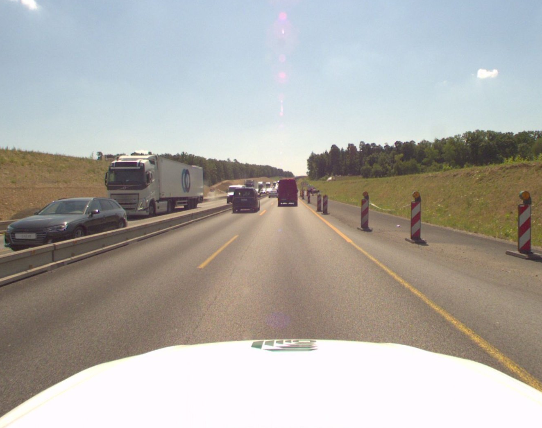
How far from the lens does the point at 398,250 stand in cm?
1009

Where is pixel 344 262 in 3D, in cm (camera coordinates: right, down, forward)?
(156, 100, 846)

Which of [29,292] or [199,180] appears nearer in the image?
[29,292]

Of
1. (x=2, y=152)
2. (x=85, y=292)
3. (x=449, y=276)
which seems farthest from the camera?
(x=2, y=152)

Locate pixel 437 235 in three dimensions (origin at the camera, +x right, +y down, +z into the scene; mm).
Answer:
(5540, 691, 13175)

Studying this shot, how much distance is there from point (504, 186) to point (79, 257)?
2175 centimetres

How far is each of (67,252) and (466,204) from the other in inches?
859

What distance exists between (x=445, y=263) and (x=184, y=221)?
13066 millimetres

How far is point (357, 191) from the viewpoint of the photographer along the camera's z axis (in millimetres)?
63066

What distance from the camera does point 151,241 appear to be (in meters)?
12.7

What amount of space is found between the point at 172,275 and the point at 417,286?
4.29 meters

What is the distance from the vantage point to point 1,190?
5588 centimetres

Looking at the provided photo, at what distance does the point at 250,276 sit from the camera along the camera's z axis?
729 cm

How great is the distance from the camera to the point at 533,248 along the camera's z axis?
34.0 feet

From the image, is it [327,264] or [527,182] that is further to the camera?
[527,182]

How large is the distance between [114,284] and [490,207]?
19.8m

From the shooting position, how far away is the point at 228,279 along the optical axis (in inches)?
274

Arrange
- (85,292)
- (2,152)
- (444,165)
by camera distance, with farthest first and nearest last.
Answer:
(2,152)
(444,165)
(85,292)

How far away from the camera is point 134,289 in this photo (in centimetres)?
640

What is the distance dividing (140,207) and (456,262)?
20307 millimetres

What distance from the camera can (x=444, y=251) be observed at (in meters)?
9.74

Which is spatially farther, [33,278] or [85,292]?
[33,278]

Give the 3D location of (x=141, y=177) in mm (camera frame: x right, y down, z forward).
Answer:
(-8246, -2310, 25375)
